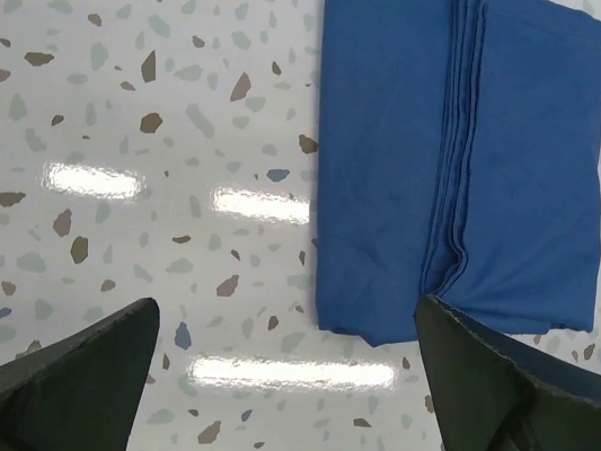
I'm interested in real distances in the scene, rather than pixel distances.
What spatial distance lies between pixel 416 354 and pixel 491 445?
332 millimetres

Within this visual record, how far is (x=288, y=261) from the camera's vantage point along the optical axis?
14.83 inches

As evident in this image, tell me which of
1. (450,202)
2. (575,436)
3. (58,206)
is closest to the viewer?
(575,436)

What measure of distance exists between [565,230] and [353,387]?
0.799 ft

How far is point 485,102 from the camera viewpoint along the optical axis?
14.72 inches

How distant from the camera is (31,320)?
12.76 inches

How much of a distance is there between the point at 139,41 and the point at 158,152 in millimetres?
90

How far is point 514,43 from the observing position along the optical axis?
38.7 centimetres

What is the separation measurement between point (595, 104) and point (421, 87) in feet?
0.643

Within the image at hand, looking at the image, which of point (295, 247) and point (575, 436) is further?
point (295, 247)

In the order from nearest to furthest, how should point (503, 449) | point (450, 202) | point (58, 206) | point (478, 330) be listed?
point (503, 449) → point (478, 330) → point (58, 206) → point (450, 202)

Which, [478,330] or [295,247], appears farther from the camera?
[295,247]

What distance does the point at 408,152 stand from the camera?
37.1 cm

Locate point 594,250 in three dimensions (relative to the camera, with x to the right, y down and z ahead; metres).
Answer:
(0.285, 0.025, 0.414)

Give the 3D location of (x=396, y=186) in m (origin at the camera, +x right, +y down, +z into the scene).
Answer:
(0.081, -0.033, 0.368)

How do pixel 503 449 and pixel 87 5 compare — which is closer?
pixel 503 449

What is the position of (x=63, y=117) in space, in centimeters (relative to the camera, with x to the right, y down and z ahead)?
(-17.9, -8.1, 33.5)

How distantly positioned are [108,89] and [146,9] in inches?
2.88

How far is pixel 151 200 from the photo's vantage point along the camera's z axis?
0.350m

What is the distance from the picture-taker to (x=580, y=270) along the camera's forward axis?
0.406 m

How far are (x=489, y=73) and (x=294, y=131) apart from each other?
0.177m

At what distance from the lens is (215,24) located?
1.209ft

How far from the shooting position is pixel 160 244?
35.0cm
